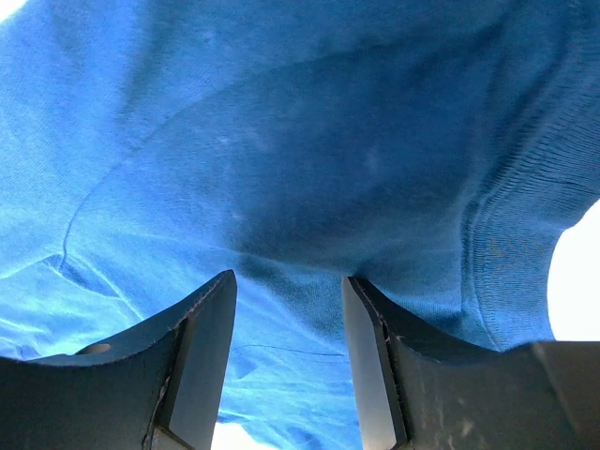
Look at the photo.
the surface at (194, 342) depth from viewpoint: 9.0 centimetres
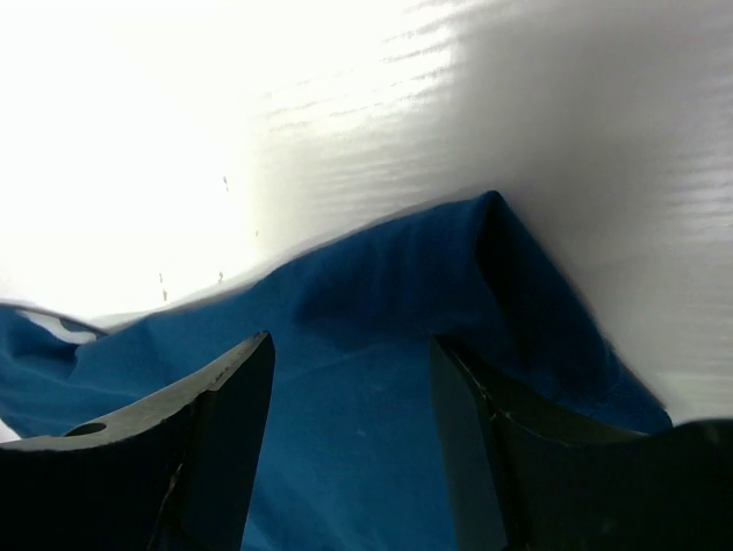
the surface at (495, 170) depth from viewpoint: 11.9 centimetres
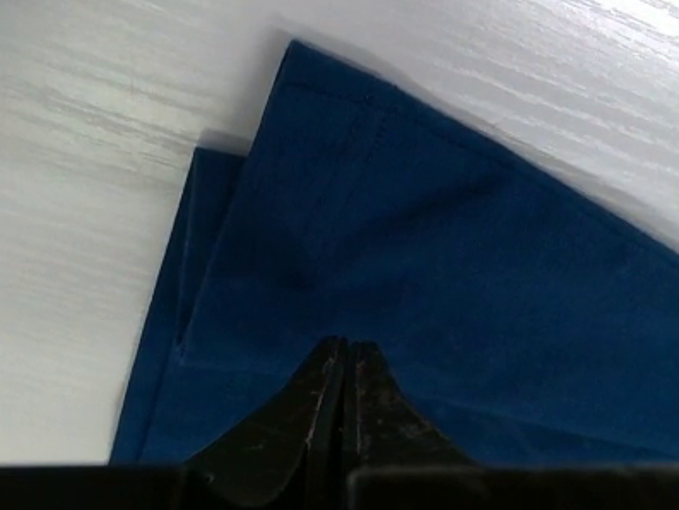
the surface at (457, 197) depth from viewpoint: 16.8 centimetres
